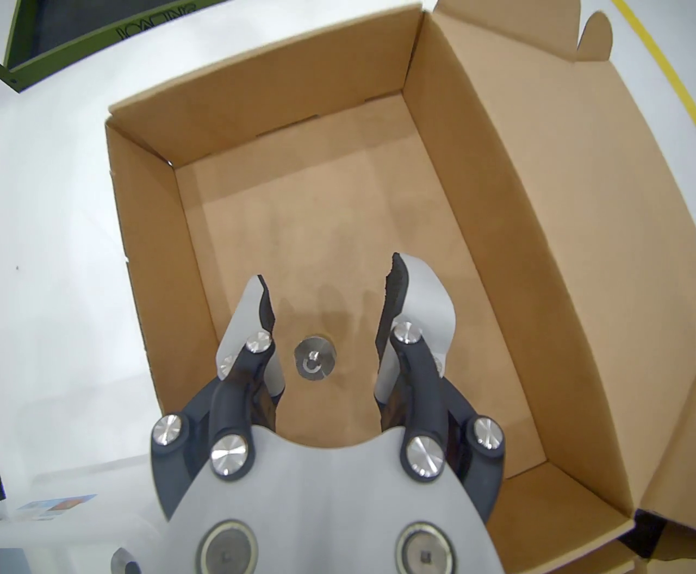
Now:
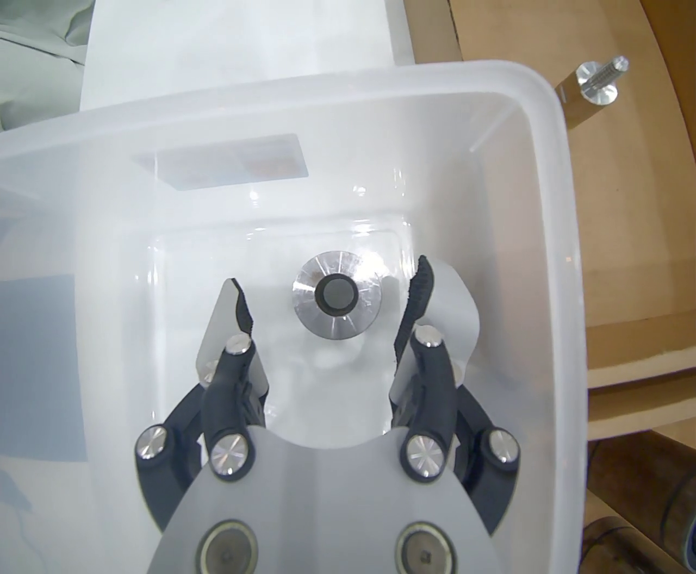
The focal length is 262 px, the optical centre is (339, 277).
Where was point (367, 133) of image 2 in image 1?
[92, 515]
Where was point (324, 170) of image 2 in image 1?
[102, 496]
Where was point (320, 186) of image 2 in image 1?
[117, 484]
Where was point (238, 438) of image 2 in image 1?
on the gripper
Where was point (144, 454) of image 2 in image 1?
on the gripper
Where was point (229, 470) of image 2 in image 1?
on the gripper
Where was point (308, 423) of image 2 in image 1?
out of view
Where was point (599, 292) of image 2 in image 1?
hidden
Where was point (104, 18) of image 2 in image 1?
out of view
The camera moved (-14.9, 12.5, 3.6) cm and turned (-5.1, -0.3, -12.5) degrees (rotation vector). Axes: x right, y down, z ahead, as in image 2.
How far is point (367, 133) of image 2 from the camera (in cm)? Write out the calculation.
Match in image 1: (92, 515)
Lens distortion: too large to triangulate
Estimated depth: about 8.5 cm
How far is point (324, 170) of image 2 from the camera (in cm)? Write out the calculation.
Match in image 1: (102, 496)
Lens distortion: too large to triangulate
Estimated depth: about 10.8 cm
